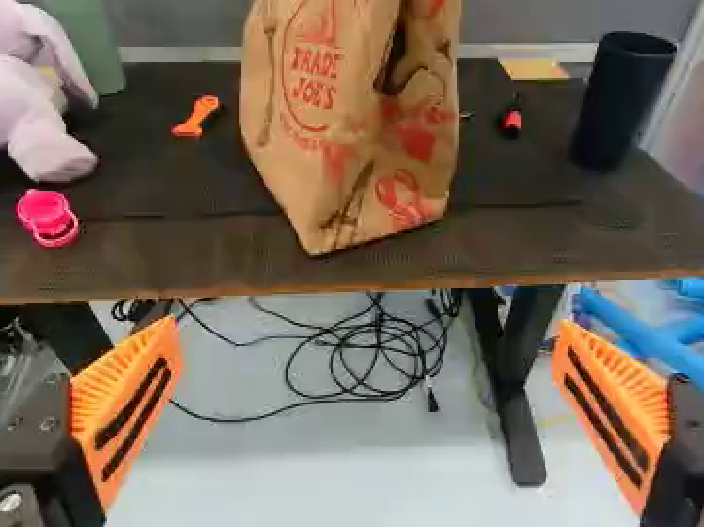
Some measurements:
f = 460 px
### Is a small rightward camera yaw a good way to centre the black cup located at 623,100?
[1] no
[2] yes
2

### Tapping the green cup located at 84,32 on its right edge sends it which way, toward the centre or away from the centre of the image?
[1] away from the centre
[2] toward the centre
1

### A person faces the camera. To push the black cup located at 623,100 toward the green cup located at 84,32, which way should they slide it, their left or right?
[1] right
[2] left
1

